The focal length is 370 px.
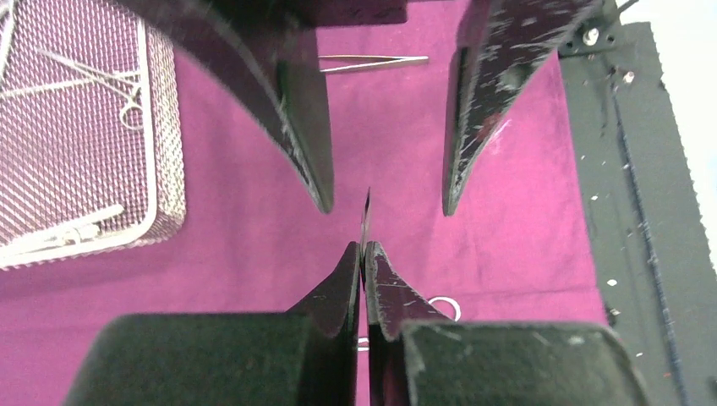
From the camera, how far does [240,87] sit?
0.10 meters

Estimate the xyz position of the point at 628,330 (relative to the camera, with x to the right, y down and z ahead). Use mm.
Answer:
(236, 113, 322)

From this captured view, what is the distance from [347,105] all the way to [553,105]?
0.20 metres

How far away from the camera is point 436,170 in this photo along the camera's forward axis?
34.4 centimetres

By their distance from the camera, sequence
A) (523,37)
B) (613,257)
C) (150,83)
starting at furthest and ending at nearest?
(613,257) > (150,83) > (523,37)

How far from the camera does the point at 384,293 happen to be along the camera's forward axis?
0.09 m

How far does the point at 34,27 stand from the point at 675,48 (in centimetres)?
64.2

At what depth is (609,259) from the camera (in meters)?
0.33

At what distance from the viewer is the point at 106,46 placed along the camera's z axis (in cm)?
36.4

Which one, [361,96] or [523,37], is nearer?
[523,37]

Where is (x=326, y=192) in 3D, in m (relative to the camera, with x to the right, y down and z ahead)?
(-0.017, -0.005, 0.161)

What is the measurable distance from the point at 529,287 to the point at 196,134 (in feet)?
1.12

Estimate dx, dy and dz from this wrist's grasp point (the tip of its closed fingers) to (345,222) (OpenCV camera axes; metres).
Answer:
(-0.018, -0.002, 0.189)

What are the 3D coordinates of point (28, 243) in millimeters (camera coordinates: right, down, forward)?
(-311, 37, 334)

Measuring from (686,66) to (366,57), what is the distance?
1.021 feet

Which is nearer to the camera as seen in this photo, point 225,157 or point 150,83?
point 150,83

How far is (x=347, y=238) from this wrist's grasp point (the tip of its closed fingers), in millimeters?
188

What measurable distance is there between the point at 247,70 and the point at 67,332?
366 mm

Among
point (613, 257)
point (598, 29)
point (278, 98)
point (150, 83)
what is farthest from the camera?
point (598, 29)

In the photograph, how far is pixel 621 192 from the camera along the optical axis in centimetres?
33.9

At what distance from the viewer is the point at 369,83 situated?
35.7 centimetres

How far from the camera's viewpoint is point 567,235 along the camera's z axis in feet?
1.09

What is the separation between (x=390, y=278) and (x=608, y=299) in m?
0.32

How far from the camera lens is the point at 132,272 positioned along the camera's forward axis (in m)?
0.34

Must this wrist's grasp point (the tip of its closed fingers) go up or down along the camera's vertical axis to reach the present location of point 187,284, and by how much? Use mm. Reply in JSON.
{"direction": "down", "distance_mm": 55}

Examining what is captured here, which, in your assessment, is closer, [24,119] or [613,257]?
[613,257]

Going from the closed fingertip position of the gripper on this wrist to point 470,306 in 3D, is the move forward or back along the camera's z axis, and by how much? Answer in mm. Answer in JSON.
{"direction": "forward", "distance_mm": 176}
